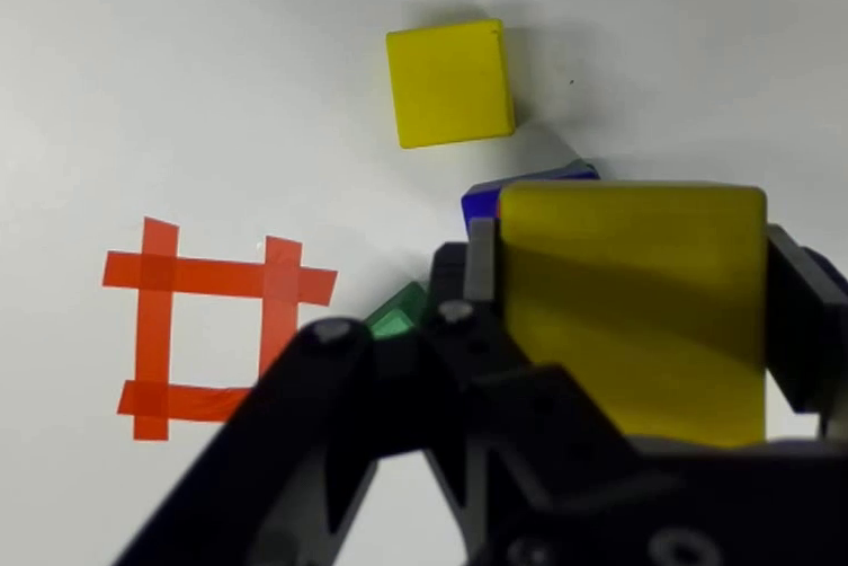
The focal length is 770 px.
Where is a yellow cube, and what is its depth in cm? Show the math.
Pixel: (448, 58)
Endpoints: (443, 27), (458, 141)
Size in the image = √((458 − 443)² + (141 − 27)²) = 115 px
Real size ≈ 4.8 cm
Distance = focal length × real size ÷ size in the image = 770 × 4.8 ÷ 115 = 32.1 cm
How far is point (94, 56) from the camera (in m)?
0.384
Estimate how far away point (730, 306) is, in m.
0.151
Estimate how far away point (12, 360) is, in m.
0.398
